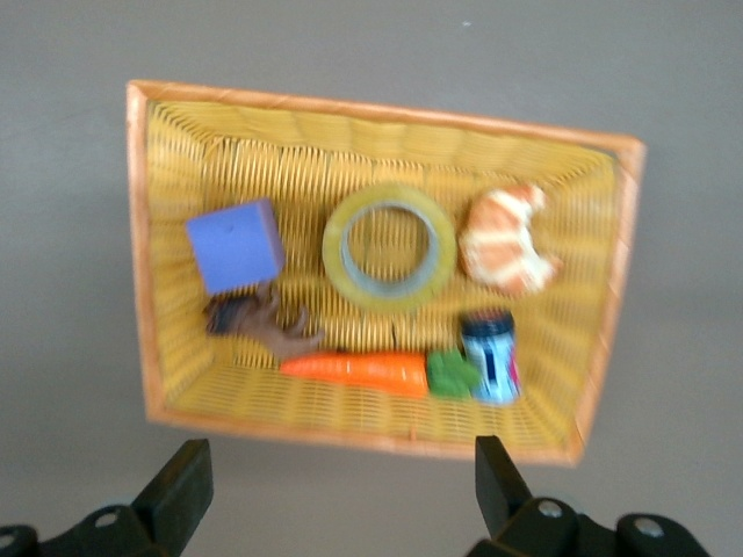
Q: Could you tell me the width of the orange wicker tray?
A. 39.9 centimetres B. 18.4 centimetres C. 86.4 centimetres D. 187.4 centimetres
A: A
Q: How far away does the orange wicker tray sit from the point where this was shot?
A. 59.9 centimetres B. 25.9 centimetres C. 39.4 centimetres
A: C
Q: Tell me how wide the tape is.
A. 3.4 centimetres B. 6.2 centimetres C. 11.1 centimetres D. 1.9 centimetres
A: C
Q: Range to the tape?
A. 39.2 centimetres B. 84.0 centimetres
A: A
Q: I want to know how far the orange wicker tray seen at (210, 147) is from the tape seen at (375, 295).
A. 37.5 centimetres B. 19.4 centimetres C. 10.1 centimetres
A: B
